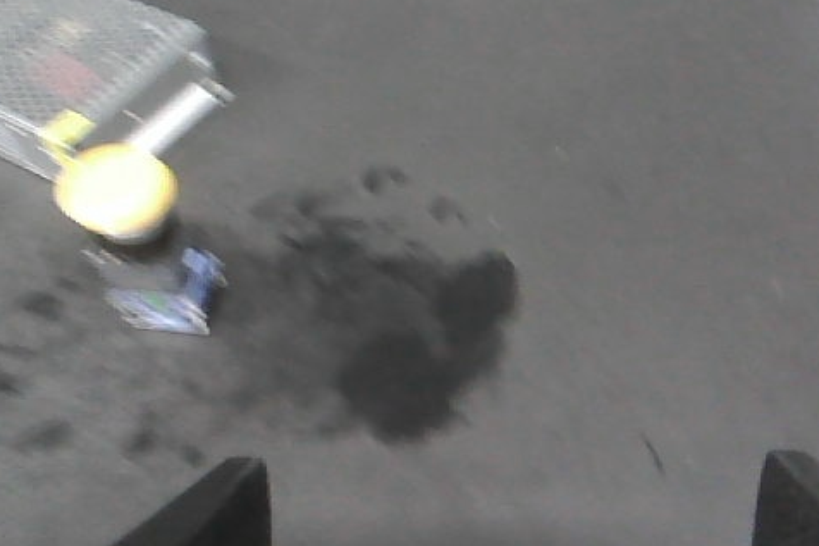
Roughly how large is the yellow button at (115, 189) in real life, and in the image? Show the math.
Real size: about 4.1 cm
Opposite edges: (67, 165), (167, 215)
Size in the image = sqrt((167 - 67)^2 + (215 - 165)^2) = 112 px
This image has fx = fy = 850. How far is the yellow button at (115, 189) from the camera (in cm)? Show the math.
Distance = focal length * real size / size in the image = 850 * 4.1 / 112 = 31.1 cm
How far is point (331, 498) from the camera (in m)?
0.33
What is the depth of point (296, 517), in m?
0.33
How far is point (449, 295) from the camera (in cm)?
38.8
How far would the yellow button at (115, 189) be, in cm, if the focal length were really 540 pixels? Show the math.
Distance = focal length * real size / size in the image = 540 * 4.1 / 112 = 19.8 cm
